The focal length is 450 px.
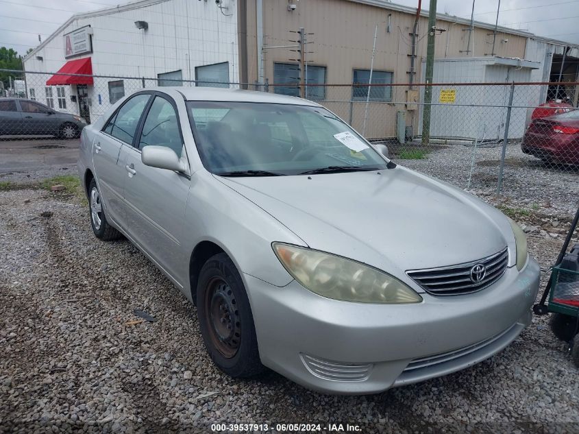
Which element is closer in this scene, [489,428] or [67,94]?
[489,428]

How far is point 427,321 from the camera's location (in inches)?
78.9

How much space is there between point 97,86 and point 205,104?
19.1m

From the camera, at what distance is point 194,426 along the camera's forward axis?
2.21 meters

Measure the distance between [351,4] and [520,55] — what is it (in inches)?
419

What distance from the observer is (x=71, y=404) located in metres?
2.34

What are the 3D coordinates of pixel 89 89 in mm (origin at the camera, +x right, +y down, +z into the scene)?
(-9336, -5947, 21141)

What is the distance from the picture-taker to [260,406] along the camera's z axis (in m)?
2.35

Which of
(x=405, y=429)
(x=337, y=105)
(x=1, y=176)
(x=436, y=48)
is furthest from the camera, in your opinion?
(x=436, y=48)

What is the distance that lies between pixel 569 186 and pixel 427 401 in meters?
7.16

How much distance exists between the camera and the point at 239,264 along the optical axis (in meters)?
2.22

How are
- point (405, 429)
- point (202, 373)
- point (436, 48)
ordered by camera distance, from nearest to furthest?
1. point (405, 429)
2. point (202, 373)
3. point (436, 48)

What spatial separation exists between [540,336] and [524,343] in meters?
0.17

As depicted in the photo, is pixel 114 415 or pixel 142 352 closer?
pixel 114 415

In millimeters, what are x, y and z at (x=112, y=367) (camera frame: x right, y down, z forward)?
(-1041, 884, 2668)

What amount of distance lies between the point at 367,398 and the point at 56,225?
4.44 meters

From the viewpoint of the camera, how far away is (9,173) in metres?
8.95

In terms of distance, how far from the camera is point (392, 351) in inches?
78.0

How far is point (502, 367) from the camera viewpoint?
2.74 m

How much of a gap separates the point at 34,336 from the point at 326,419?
1.99 meters

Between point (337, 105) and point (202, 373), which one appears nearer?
point (202, 373)

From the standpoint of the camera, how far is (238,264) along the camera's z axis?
87.8 inches

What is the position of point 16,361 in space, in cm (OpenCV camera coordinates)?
(-162, 86, 269)
